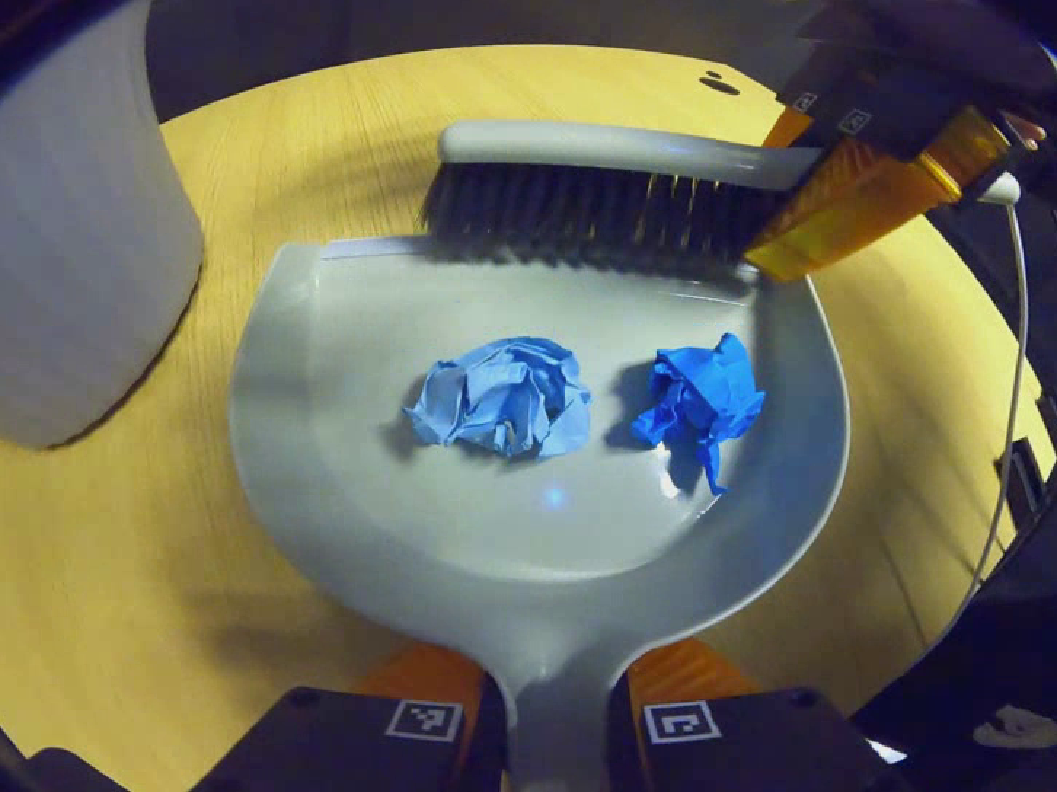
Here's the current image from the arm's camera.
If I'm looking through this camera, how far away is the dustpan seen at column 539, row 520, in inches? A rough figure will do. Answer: 6
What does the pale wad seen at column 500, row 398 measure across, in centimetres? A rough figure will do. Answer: 6
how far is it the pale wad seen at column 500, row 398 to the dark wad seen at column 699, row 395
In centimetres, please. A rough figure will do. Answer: 7
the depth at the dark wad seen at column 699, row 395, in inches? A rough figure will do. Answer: 6
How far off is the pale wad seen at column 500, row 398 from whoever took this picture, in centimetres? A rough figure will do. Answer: 15
